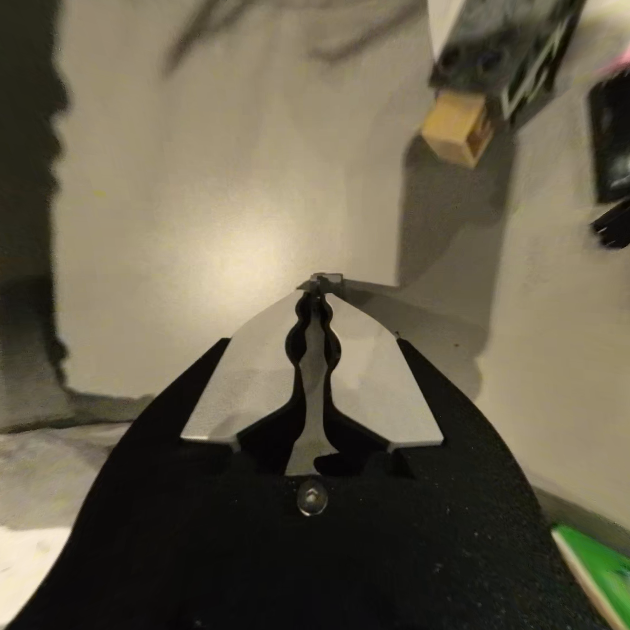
Prompt: For this image, is the assembly at column 477, row 102 less than 40mm away from the camera?
Response: Nope

Prompt: Who's closer to the camera, the point at column 555, row 337 or the point at column 262, row 448? Reply in plain English.
Response: Looking at the point at column 555, row 337 and the point at column 262, row 448, what sits nearer the lens is the point at column 262, row 448.

Prompt: I'd like the distance from the camera to the point at column 549, row 405. Report lengths in mm. Reply in plain English.
Response: From the viewpoint of this photo, the point at column 549, row 405 is 161mm away.

Prompt: Would you say the point at column 538, row 251 is behind the point at column 583, row 548, depth-wise, from the camera's view?
Response: Nope

Prompt: Find the distance between the point at column 427, row 57 and the camera. Report lengths in mm. Reply in plain English.
Response: The distance from the camera to the point at column 427, row 57 is 115mm.

Prompt: Depth estimate for the point at column 99, row 418, please. Report lengths in mm. Reply in plain English.
Response: Relative to the camera, the point at column 99, row 418 sits at a depth of 186mm.

Prompt: Give the 3D distance separating the assembly at column 477, row 102 and the point at column 427, row 57. Report lengths in mm. Reply in plain English.
Response: As the crow flies, the assembly at column 477, row 102 to the point at column 427, row 57 is 95mm.

Prompt: Kindly provide the distance between the point at column 538, row 251 and the point at column 555, row 337. Report lengths in mm. Reply in plain English.
Response: Measured in 3D, the distance from the point at column 538, row 251 to the point at column 555, row 337 is 51mm.

